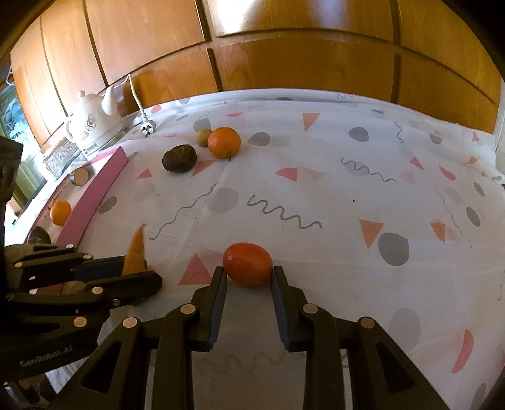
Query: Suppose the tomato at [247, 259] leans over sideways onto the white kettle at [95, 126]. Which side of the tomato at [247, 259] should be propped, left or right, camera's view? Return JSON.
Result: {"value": "left"}
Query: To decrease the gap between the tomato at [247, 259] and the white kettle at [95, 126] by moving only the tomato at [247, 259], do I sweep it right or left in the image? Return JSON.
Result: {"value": "left"}
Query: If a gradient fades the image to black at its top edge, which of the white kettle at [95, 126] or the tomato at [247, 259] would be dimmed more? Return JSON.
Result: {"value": "the white kettle"}
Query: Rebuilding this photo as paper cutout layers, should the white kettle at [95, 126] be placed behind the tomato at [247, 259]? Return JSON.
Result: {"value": "yes"}
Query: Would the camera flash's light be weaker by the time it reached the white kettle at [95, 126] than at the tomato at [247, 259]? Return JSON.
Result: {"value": "yes"}
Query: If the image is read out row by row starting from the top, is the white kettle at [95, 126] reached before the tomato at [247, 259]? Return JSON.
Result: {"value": "yes"}
